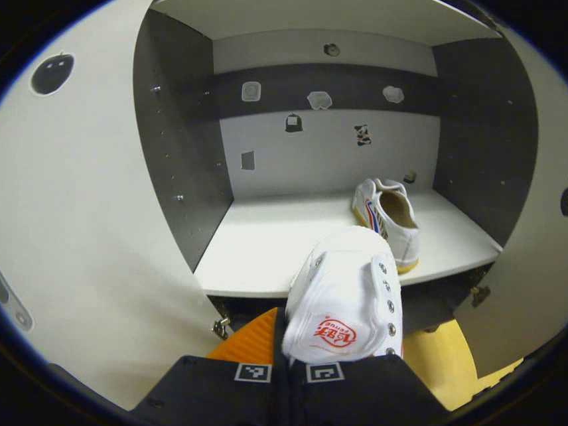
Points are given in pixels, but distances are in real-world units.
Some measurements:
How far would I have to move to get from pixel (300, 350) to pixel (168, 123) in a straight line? Around 10.8 inches.
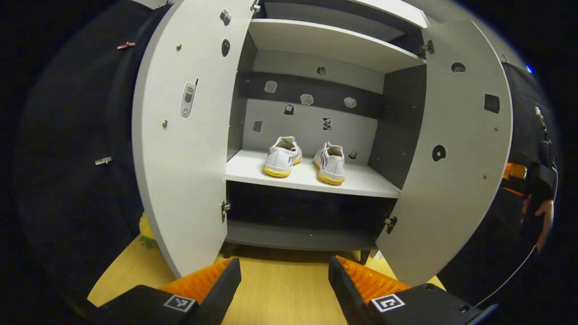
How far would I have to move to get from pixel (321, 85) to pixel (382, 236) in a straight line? Around 22.5 inches.
